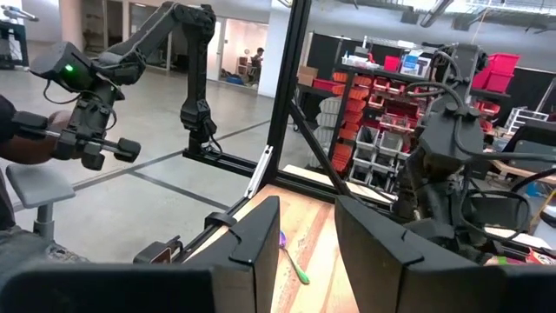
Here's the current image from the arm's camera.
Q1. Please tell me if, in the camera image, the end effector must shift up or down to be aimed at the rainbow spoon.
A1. Down

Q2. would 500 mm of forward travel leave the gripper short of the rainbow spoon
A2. No

